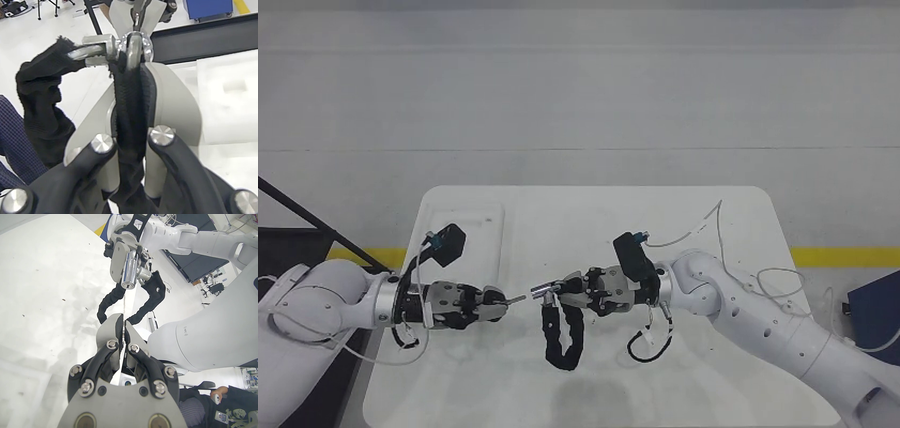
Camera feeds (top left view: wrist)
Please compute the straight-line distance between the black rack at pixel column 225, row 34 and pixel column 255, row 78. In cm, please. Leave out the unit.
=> 65.5
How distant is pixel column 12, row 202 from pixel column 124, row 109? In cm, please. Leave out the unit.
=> 5.5
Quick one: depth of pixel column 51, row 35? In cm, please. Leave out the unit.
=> 307.6
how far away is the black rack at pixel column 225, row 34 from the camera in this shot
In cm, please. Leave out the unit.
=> 98.4
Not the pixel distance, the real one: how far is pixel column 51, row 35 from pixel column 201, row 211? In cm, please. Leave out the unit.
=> 336.4
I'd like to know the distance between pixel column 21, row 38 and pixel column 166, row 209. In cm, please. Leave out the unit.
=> 375.9
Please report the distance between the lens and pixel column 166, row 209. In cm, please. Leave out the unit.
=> 8.8
